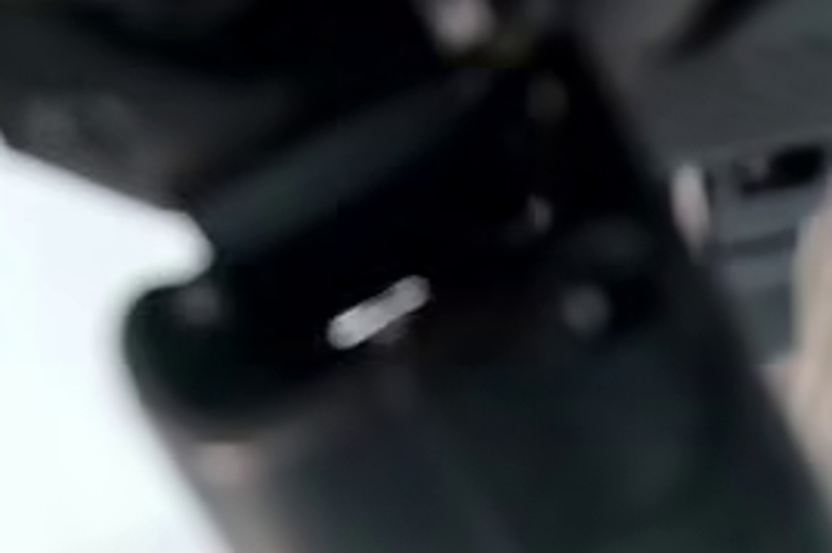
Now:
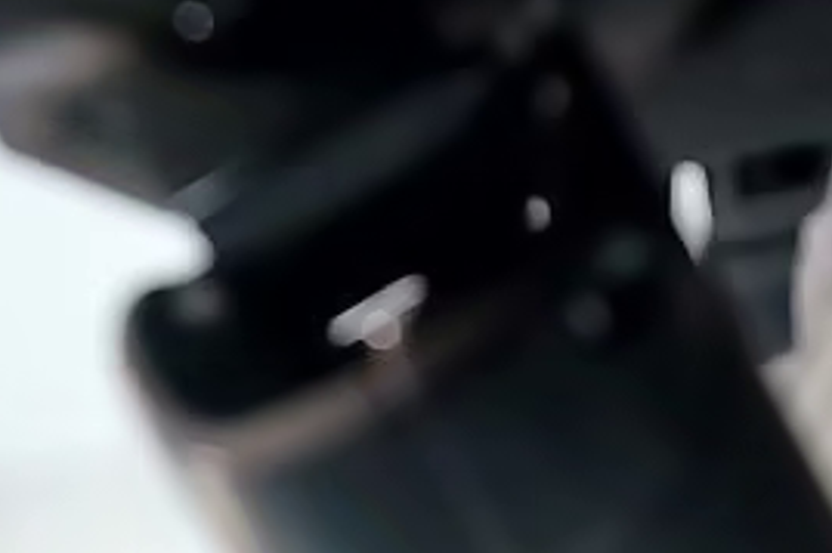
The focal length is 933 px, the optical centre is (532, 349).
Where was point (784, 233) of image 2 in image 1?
on the gripper
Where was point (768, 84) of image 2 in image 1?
on the gripper
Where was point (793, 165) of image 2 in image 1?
on the gripper
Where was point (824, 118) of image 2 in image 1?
on the gripper
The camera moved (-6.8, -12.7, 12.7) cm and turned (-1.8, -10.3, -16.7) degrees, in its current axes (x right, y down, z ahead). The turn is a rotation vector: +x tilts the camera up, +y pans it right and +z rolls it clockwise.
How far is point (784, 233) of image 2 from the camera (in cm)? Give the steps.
Match in image 1: it moves with the camera, so can't triangulate
Depth ≈ 14.3 cm
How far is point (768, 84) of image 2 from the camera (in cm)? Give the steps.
Match in image 1: it moves with the camera, so can't triangulate
Depth ≈ 7.5 cm
